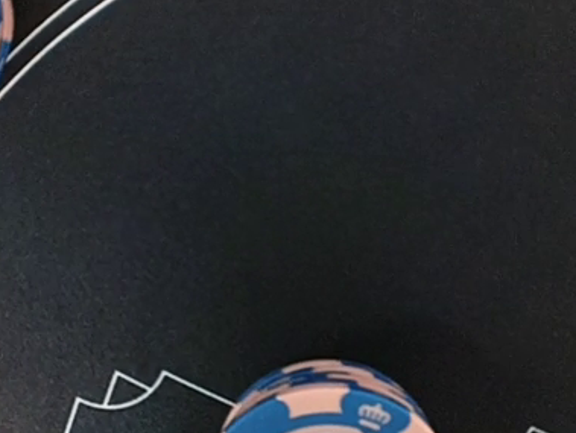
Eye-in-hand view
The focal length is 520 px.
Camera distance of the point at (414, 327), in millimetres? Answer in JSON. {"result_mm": 92}
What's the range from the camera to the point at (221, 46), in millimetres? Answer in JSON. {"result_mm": 94}
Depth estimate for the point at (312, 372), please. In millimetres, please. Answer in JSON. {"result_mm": 81}
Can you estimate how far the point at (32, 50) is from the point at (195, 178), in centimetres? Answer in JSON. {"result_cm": 4.5}
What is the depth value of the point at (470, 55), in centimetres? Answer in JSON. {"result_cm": 9.2}
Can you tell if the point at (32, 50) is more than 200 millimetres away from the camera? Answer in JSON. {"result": false}
